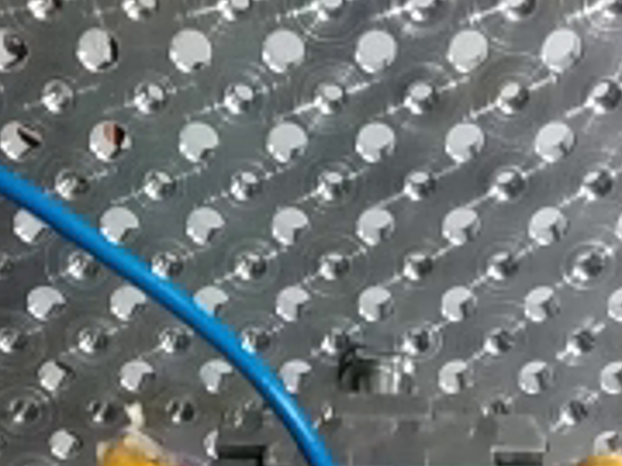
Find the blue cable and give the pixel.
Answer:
(19, 195)

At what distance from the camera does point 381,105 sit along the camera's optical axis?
233 millimetres

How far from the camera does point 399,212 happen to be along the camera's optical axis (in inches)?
9.49

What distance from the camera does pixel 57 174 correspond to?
243 mm

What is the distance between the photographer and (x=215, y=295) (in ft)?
0.826

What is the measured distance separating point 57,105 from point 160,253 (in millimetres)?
40

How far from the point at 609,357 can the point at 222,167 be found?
0.104 m

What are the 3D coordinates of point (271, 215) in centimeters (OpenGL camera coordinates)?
(-0.9, 0.4, -24.3)

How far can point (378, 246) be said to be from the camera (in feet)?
0.801

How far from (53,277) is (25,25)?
5.9 centimetres

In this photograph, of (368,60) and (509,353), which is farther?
(509,353)

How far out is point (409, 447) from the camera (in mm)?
115

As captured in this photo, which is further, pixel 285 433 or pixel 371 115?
pixel 371 115

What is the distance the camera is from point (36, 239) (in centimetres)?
24.9

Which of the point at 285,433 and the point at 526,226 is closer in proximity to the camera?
the point at 285,433

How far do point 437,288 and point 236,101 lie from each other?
6.4 cm

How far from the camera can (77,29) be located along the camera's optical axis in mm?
231

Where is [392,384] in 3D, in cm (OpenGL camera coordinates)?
(2.0, -3.7, -24.8)
